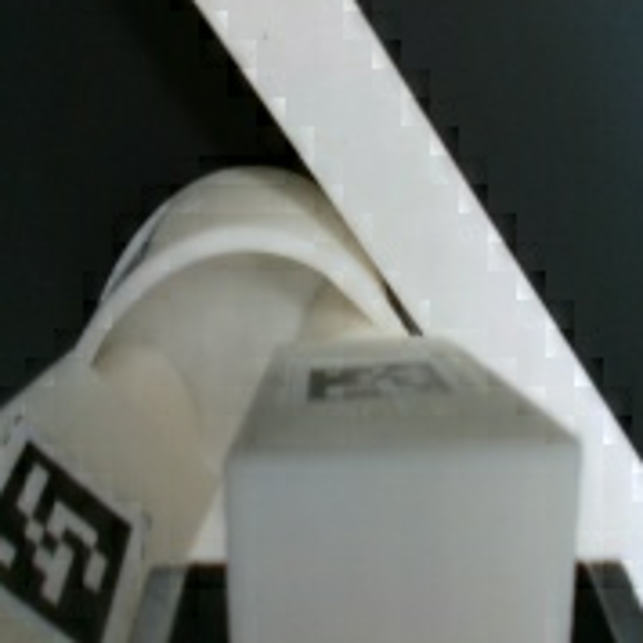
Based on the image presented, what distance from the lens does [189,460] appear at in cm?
13.2

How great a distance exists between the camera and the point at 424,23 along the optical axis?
145 mm

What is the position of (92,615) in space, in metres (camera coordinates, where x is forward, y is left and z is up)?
(0.095, 0.037, -0.027)

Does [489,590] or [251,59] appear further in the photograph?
[251,59]

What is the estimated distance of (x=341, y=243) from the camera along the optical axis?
0.402 feet

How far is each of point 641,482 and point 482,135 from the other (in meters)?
0.064

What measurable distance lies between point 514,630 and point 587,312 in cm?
12.0

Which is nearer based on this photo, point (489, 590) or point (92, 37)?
point (489, 590)

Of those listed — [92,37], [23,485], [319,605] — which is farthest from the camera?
[92,37]

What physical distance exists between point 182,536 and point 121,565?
15 millimetres

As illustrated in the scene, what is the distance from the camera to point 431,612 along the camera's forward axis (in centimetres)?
6.0

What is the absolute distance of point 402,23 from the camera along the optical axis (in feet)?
0.473

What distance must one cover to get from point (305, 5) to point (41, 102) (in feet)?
0.236

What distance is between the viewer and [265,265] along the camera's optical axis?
0.479 ft

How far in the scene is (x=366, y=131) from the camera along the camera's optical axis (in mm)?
120

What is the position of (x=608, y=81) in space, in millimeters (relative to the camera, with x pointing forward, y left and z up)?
(151, -78, 37)

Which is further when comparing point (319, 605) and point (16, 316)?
point (16, 316)

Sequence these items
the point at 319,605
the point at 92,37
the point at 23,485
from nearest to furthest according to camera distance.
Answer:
the point at 319,605 → the point at 23,485 → the point at 92,37

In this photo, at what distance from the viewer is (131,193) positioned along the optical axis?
0.491 feet

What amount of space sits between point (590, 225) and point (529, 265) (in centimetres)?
1.8

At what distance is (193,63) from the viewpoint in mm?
144

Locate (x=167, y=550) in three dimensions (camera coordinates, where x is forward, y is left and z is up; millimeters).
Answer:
(113, 30, -25)
